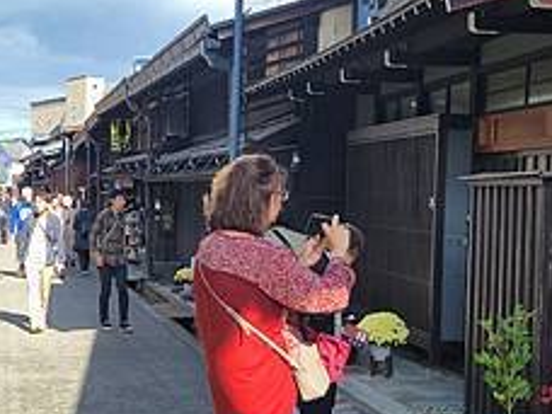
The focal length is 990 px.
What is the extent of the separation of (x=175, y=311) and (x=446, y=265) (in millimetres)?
7171

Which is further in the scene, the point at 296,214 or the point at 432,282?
the point at 296,214

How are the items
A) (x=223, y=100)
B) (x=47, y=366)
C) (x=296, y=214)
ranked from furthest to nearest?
(x=223, y=100) → (x=296, y=214) → (x=47, y=366)

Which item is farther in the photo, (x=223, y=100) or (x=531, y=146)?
(x=223, y=100)

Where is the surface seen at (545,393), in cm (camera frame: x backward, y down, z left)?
(-651, 118, -169)

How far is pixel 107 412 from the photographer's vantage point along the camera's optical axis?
9.52m

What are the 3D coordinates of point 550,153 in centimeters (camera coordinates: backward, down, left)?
(-987, -52, -262)

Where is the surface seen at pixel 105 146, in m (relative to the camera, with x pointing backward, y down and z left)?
(-36.94, -2.29, 6.49)

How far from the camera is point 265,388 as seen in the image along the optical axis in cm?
432

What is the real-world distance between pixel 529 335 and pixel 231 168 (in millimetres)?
3471

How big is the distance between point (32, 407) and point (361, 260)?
5.66 meters

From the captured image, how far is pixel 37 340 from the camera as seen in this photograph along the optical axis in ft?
45.8

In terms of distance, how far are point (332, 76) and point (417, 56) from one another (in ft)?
6.53

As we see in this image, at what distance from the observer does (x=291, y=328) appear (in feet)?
15.6

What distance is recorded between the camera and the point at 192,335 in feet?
49.2

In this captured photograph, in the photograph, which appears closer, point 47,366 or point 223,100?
point 47,366

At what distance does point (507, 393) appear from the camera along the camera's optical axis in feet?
22.5

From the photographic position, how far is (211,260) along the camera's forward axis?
440 centimetres

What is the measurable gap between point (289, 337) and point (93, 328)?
451 inches

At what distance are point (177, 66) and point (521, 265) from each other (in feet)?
47.0

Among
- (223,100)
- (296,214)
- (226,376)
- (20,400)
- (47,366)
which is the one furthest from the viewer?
(223,100)

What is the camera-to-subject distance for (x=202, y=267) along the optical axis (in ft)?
14.6

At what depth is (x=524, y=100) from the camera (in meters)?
10.4
